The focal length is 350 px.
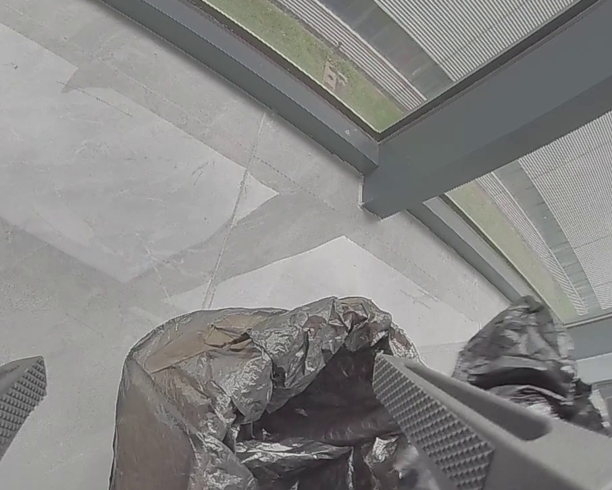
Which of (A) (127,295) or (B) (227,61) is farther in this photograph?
(B) (227,61)

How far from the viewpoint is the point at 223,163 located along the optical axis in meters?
0.518

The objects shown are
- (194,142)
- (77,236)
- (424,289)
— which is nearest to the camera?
(77,236)

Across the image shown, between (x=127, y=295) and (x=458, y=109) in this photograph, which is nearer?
(x=127, y=295)

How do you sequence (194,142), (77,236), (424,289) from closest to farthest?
(77,236), (194,142), (424,289)

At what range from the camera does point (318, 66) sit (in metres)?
0.644

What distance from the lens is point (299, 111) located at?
0.652 metres

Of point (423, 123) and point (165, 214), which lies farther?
point (423, 123)

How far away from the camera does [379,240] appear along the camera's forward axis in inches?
29.68

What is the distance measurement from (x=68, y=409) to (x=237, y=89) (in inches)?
22.04

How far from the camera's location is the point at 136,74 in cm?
44.1

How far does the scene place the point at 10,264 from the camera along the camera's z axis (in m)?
0.285

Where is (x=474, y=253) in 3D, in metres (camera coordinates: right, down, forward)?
(0.490, 0.033, 1.015)

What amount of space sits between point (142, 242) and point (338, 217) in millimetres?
387

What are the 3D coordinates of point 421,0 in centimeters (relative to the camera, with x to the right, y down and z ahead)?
(21.0, -37.9, 48.7)

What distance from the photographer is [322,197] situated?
2.172 feet

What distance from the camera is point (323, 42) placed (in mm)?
593

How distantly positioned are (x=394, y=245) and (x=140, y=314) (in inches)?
22.46

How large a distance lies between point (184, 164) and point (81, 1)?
335 mm

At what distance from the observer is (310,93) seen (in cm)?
65.4

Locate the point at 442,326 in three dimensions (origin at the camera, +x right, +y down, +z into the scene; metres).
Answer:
(0.330, 0.196, 0.852)

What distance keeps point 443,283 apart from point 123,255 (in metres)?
0.781

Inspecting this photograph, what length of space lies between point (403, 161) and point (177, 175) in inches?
17.25
